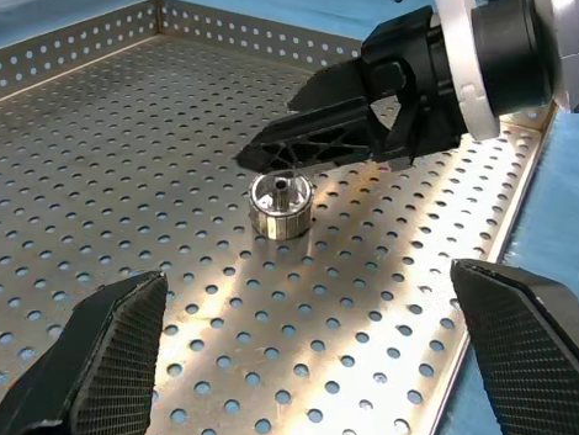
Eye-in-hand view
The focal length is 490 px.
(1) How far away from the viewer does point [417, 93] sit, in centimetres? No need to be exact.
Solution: 22 centimetres
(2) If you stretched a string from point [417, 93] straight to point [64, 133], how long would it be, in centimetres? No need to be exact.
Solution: 25 centimetres
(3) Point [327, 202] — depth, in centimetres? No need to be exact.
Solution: 30 centimetres
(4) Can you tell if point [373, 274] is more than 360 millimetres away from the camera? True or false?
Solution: false
